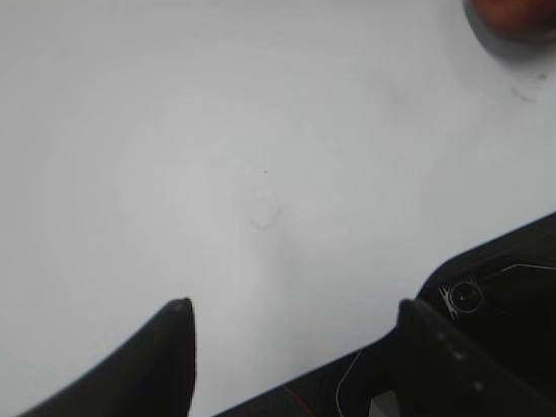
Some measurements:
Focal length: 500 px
1. What is the depth value of the spot at [548, 170]? Measure in cm. Format: JSON
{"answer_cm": 29.0}
2. distance camera the spot at [333, 63]
Measure in cm. Format: JSON
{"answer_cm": 30.6}
3. Please tell me the depth of the spot at [402, 209] as seen from the camera. Measure in cm. Format: JSON
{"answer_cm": 28.9}
4. Looking at this photo, what's the depth of the spot at [411, 70]? Measure in cm. Format: JSON
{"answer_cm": 30.4}
5. How far does the camera sit from the spot at [130, 272]? Measure in cm. Format: JSON
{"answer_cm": 28.6}
6. Depth reading at the spot at [370, 228]? Measure in cm. Format: JSON
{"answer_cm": 28.8}
7. Distance of the spot at [146, 86] from the lens? Measure in cm. Format: JSON
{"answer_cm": 30.7}
